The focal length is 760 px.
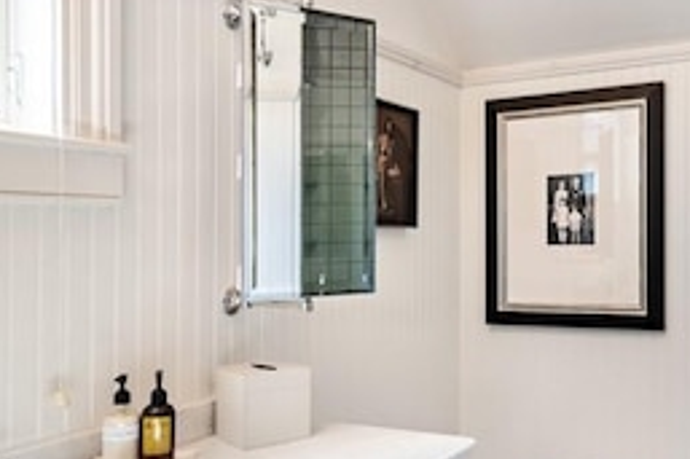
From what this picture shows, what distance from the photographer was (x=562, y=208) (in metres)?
2.65

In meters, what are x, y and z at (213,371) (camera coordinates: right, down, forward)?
(-0.29, 0.33, 1.83)

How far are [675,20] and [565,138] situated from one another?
54 cm

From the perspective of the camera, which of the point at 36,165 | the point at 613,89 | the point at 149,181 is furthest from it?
the point at 613,89

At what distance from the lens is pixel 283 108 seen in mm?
1914

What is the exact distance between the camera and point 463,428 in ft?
9.52

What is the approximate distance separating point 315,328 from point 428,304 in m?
0.65

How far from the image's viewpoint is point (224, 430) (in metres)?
1.75

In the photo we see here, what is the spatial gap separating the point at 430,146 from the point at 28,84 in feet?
4.82

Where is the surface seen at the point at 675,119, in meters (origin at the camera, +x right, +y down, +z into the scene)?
(1.13, -0.37, 2.45)

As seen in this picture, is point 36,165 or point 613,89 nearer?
point 36,165

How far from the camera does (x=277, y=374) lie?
5.66 feet

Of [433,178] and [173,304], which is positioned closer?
[173,304]

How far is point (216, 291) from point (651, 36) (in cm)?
166

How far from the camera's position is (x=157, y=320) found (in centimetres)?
172

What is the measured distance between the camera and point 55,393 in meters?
1.51

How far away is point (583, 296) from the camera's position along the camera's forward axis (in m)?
2.61

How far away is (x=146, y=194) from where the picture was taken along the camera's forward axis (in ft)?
5.62

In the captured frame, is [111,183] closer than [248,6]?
Yes

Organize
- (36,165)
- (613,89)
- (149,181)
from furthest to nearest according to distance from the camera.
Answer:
(613,89), (149,181), (36,165)

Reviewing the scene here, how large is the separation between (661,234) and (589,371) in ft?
1.83

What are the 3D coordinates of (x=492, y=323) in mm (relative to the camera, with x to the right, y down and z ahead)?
(567, 355, 2814)

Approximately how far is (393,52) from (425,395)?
119cm
